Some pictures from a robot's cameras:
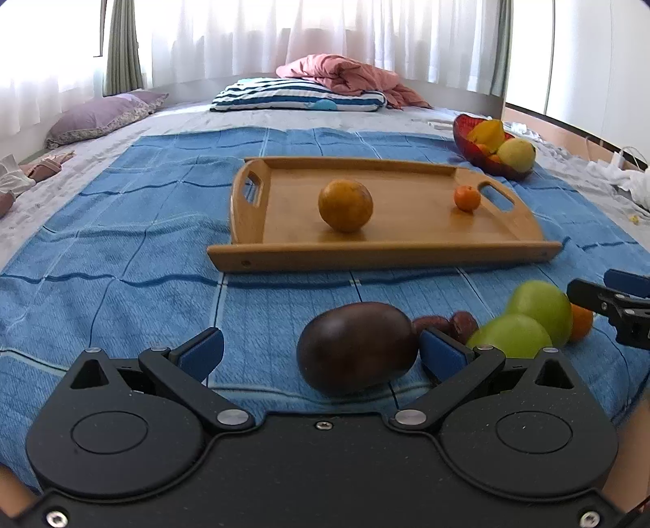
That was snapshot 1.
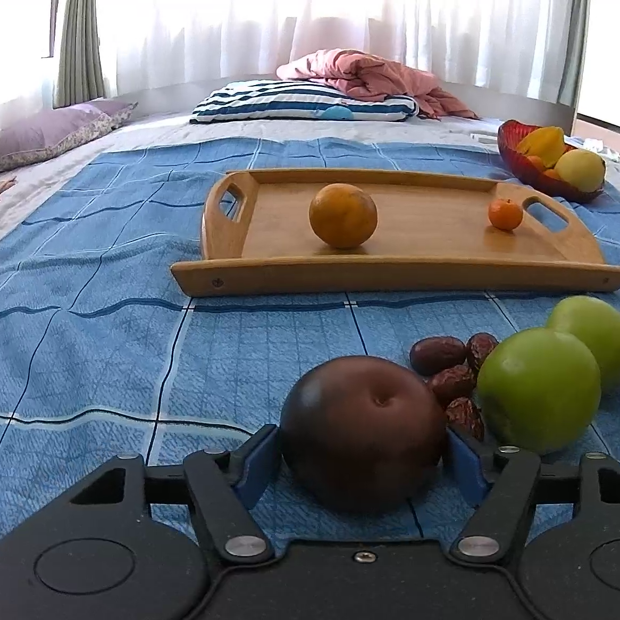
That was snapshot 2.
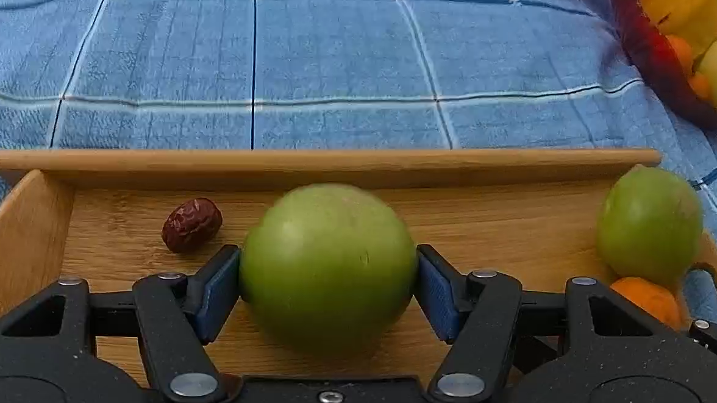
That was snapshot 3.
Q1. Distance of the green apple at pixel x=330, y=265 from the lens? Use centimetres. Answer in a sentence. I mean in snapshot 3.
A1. From where the picture was taken, the green apple at pixel x=330, y=265 is about 12.0 cm away.

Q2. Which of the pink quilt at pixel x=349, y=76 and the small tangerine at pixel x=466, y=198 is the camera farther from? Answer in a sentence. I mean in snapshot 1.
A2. Depth comparison of the pink quilt at pixel x=349, y=76 and the small tangerine at pixel x=466, y=198: the farther is the pink quilt.

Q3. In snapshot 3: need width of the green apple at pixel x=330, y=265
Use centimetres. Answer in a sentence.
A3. For the green apple at pixel x=330, y=265, the width is 5.1 cm.

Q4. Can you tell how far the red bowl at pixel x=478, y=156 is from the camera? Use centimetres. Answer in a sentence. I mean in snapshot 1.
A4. The depth of the red bowl at pixel x=478, y=156 is 55.2 cm.

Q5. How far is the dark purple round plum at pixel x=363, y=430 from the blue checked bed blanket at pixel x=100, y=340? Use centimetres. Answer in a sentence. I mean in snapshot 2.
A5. distance from the dark purple round plum at pixel x=363, y=430 to the blue checked bed blanket at pixel x=100, y=340 is roughly 18.3 cm

